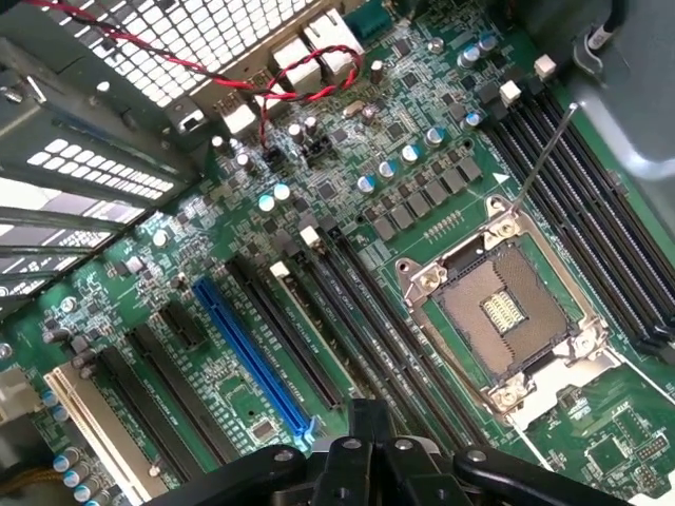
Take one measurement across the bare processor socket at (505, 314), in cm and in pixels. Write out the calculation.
Physical size: about 7.8 cm
Edges: (442, 358), (568, 271)
Size in pixels = sqrt((568 - 442)^2 + (358 - 271)^2) = 153 px
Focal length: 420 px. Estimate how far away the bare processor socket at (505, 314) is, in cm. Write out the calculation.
Distance from the camera = focal length * physical size / size in pixels = 420 * 7.8 / 153 = 21.4 cm
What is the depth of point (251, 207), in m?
0.21
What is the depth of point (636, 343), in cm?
20.5
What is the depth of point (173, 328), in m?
0.20
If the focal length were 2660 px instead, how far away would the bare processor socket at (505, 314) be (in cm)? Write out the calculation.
Distance from the camera = focal length * physical size / size in pixels = 2660 * 7.8 / 153 = 135.6 cm
